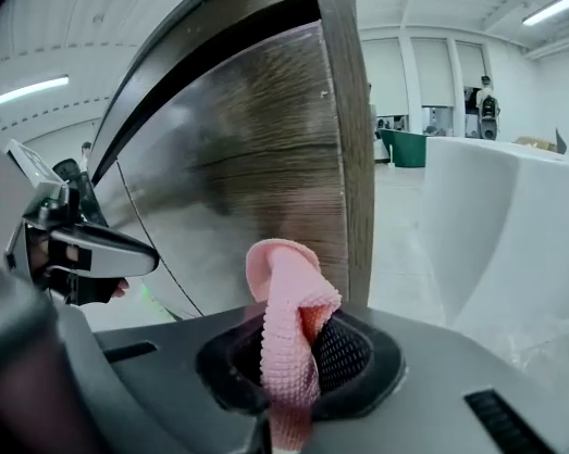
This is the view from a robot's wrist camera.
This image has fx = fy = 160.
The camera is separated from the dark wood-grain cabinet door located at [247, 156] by 12 centimeters.
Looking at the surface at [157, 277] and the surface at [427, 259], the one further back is the surface at [427, 259].
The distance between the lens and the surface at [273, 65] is 8 centimeters.
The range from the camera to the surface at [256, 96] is 9 centimeters.
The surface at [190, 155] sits 14 centimeters from the camera.
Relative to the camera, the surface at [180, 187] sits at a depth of 17 centimeters.
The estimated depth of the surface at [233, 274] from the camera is 21 centimeters.
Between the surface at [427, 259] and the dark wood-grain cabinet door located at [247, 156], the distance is 96 centimeters.
